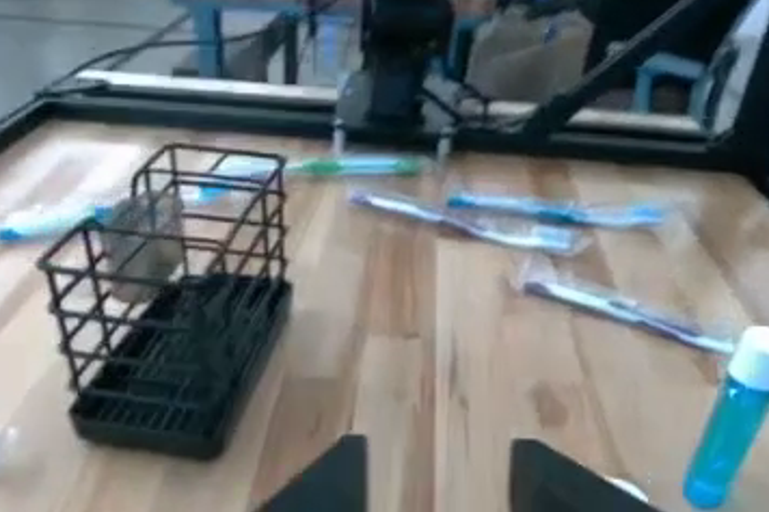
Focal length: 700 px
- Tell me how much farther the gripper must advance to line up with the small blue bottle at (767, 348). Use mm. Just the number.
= 183
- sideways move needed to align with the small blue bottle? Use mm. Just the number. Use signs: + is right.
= +155
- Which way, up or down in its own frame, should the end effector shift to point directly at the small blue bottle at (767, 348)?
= down
